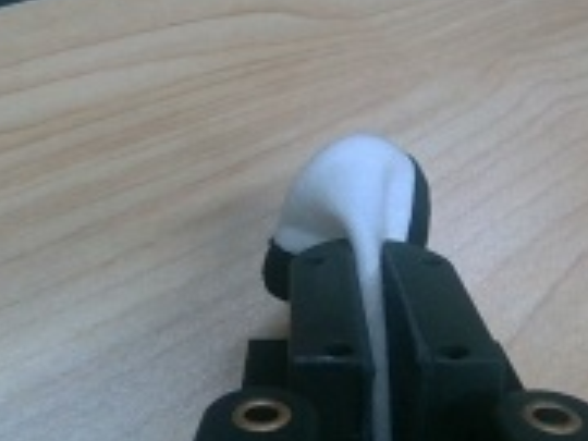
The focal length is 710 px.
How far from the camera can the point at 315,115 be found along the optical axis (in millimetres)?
163

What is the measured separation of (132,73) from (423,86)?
68mm

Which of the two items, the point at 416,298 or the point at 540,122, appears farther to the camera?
the point at 540,122

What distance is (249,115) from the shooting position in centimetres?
16.0

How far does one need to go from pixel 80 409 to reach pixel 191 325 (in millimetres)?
25

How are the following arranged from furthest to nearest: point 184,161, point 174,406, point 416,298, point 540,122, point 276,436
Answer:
point 540,122 > point 184,161 > point 174,406 > point 416,298 > point 276,436

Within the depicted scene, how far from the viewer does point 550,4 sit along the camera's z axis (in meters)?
0.196

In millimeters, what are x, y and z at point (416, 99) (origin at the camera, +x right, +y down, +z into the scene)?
(29, -29, 170)

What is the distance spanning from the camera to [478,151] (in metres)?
0.163

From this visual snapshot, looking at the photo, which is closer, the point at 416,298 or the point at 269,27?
the point at 416,298

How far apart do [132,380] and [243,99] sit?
70 mm

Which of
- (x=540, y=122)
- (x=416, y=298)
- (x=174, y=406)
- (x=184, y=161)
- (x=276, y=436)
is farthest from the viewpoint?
(x=540, y=122)

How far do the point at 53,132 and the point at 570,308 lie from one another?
4.47 inches

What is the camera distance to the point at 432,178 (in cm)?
15.8

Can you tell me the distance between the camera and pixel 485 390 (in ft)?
0.241

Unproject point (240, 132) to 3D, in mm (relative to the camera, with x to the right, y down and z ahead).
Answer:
(-12, -19, 157)

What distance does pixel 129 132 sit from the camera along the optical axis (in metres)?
0.153

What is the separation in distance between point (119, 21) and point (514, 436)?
139mm

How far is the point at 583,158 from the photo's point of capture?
0.167 meters

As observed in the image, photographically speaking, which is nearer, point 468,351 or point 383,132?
point 468,351

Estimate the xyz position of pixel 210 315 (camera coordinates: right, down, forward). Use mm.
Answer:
(-16, 18, 133)

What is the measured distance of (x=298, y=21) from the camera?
7.03 inches

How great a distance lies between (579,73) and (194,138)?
0.330 ft
